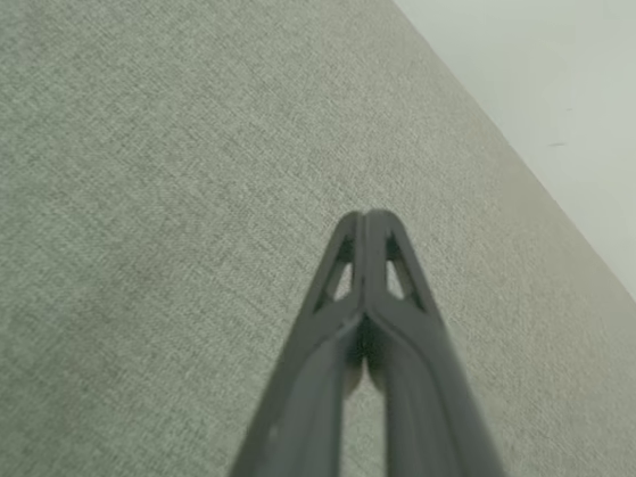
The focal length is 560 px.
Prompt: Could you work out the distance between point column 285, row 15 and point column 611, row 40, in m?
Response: 0.422 m

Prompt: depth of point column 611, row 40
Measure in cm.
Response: 51.5 cm

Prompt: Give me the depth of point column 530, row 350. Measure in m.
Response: 0.274 m

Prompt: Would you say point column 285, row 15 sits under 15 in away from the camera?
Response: yes

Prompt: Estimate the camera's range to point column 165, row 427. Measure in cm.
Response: 14.5 cm

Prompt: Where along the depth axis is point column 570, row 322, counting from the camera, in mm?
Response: 328 mm

